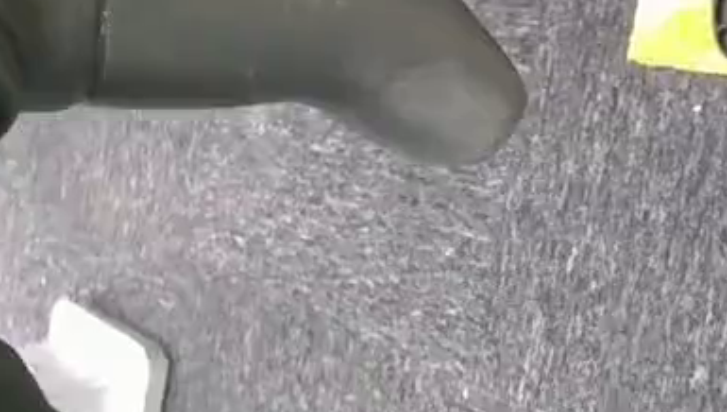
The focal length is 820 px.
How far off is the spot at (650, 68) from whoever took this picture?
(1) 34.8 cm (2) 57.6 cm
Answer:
(2) 57.6 cm
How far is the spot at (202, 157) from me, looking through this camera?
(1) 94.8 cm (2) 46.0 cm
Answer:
(1) 94.8 cm
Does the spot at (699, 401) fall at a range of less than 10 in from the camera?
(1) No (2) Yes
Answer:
(1) No
